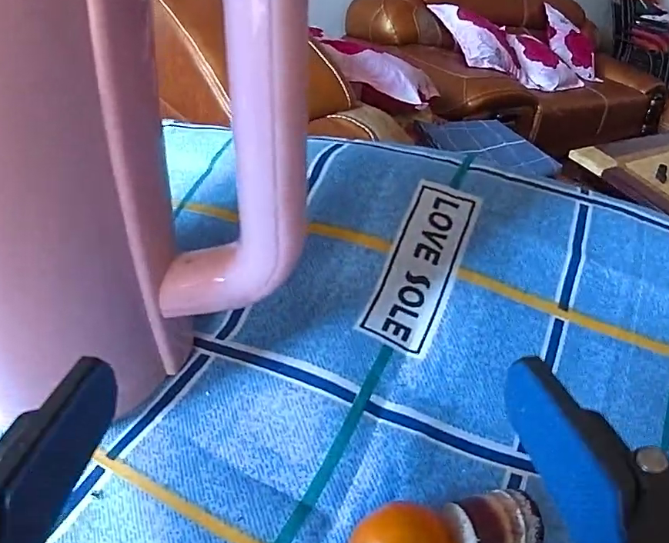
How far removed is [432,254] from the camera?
24.3 centimetres

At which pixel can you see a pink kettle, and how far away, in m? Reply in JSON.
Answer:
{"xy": [15, 132], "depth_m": 0.107}

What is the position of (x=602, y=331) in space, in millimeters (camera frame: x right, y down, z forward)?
(140, 34, 217)

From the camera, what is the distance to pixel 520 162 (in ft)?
3.87

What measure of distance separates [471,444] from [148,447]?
0.14m

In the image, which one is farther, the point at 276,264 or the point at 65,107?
the point at 276,264

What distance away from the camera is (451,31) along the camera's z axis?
1921mm

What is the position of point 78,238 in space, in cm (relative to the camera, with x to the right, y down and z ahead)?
(-8.5, -0.9, 14.0)

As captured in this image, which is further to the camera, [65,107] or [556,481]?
[65,107]

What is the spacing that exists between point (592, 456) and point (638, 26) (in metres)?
4.03

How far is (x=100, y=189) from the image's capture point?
13.8 cm

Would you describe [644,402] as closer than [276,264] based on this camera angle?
No

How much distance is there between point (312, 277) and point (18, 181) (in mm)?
156

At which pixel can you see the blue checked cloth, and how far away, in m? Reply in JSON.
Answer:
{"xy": [245, 440], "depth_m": 0.188}

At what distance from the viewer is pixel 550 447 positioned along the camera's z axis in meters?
0.09

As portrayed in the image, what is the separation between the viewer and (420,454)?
187 mm

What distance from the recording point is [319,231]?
25.5cm

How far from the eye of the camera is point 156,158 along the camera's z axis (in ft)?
0.53

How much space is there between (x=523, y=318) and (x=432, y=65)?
1.80 metres
